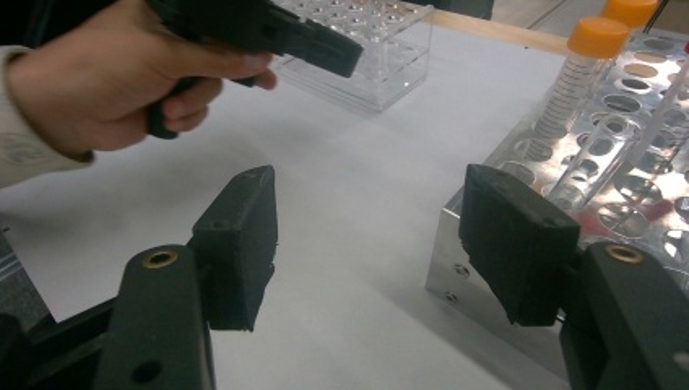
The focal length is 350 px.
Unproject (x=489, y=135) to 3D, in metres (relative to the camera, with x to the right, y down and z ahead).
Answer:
(0.127, -0.052, 0.307)

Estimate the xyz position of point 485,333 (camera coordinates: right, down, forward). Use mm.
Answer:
(77, 76, 192)

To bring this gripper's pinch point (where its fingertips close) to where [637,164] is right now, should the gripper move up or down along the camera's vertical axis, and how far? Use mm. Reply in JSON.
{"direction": "up", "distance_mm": 21}

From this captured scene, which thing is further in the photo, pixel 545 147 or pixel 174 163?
pixel 174 163

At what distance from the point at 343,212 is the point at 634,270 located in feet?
0.658

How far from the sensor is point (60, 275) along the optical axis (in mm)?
233

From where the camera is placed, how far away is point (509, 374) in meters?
0.178

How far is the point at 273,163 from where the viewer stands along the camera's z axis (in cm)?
29.9

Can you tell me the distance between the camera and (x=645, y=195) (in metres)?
0.157

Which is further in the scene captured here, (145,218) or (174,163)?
(174,163)

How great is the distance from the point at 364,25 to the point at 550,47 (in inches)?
11.25

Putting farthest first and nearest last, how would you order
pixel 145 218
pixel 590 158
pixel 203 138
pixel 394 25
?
pixel 203 138, pixel 394 25, pixel 145 218, pixel 590 158

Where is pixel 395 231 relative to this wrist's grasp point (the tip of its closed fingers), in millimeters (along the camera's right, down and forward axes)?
(27, 19, 131)

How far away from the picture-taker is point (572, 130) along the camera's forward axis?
19.1cm

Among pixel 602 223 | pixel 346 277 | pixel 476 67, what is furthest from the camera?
pixel 476 67

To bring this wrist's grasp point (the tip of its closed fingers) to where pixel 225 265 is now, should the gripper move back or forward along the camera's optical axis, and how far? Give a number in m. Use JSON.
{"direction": "back", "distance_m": 0.039}

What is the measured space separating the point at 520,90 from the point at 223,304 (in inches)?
14.50

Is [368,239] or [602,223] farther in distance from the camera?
[368,239]

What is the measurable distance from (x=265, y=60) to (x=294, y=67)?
20.2cm

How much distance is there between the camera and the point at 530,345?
17.5 cm

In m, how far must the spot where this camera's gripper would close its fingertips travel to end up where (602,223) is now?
0.107

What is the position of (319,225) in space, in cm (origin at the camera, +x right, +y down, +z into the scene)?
(-1.7, 2.1, 25.1)

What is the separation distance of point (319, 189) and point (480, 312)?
0.470 ft

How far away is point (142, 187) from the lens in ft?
0.940

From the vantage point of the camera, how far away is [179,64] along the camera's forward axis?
0.650 feet

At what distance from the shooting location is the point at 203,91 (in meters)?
0.229

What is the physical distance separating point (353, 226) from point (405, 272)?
0.162 ft
